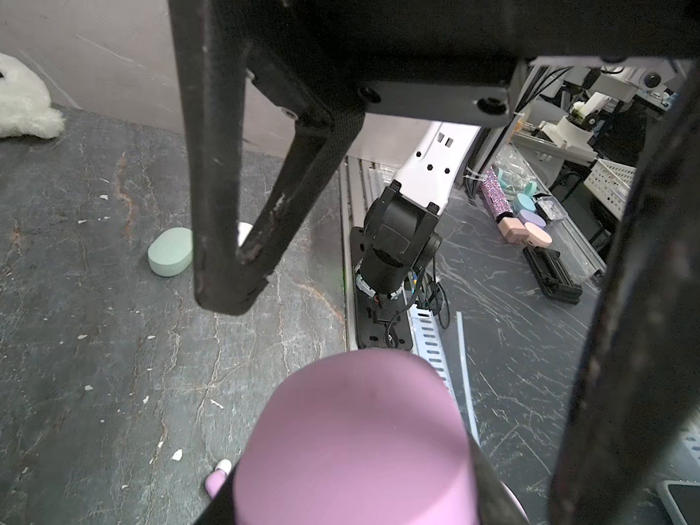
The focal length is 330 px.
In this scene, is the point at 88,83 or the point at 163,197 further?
the point at 88,83

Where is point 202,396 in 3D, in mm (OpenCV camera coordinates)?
(-138, 117, 327)

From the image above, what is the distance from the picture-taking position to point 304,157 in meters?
0.104

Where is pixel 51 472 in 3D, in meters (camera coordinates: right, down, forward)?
(-0.221, 0.145, 0.267)

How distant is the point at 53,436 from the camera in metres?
0.280

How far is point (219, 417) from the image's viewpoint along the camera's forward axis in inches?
12.60

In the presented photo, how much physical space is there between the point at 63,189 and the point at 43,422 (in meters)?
0.280

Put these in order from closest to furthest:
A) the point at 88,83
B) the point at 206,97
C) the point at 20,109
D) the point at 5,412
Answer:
1. the point at 206,97
2. the point at 5,412
3. the point at 20,109
4. the point at 88,83

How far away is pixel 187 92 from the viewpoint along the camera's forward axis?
70 mm

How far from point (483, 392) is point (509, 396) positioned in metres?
0.037

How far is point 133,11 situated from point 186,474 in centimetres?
59.5

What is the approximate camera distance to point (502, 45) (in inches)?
2.90

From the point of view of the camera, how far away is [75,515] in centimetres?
25.7

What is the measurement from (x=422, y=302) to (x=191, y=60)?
0.447 meters

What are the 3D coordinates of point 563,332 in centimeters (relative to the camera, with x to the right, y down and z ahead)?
(34.1, 10.2, 52.4)

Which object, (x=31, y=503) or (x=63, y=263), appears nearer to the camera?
(x=31, y=503)

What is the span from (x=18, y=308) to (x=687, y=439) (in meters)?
0.811

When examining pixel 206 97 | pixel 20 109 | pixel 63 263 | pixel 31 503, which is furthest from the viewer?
pixel 20 109

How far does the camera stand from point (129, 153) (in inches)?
20.03

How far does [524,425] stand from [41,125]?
2.368 feet

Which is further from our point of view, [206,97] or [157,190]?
[157,190]

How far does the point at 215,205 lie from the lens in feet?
0.251

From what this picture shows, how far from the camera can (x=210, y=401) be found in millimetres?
326
